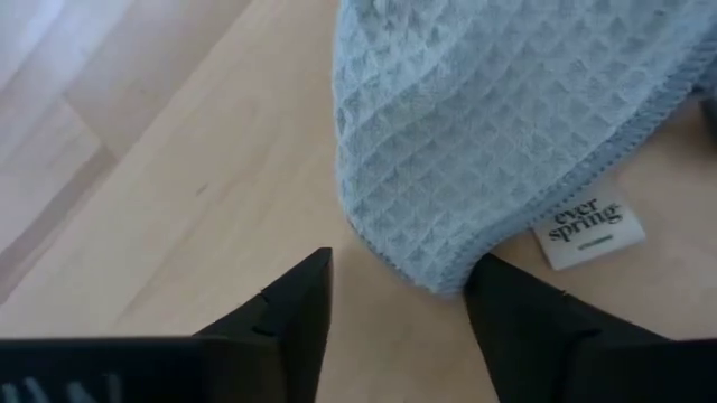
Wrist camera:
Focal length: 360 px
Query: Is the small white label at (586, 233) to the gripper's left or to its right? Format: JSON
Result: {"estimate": "right"}
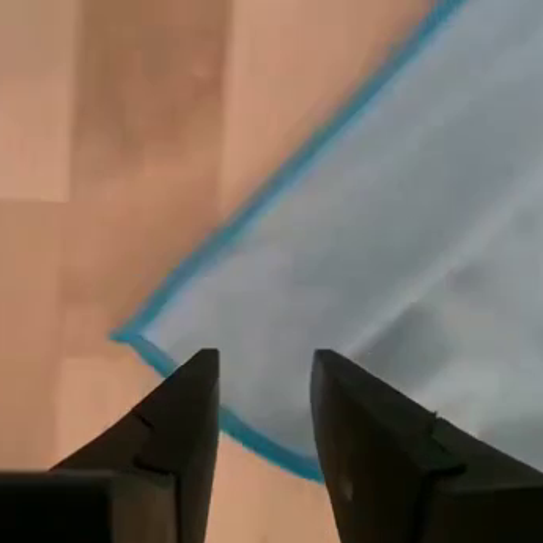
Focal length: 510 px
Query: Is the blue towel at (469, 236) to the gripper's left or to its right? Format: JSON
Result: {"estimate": "right"}
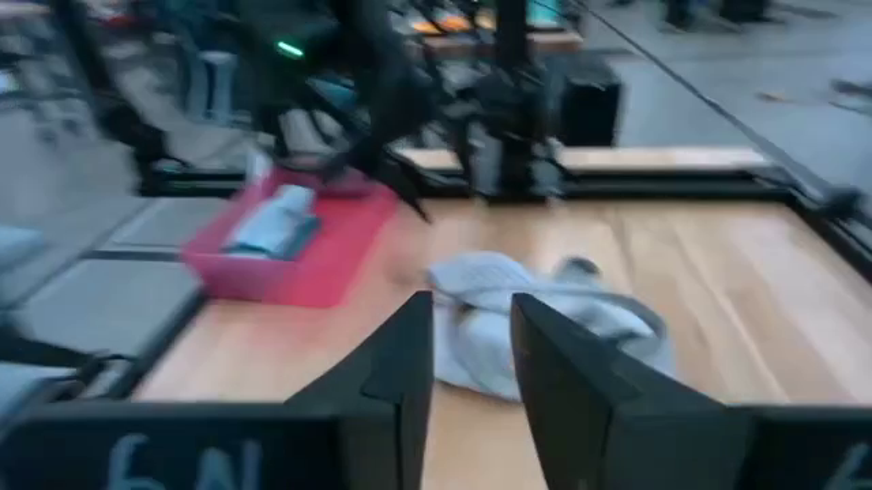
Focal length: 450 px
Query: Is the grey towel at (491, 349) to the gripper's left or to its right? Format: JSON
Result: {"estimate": "right"}
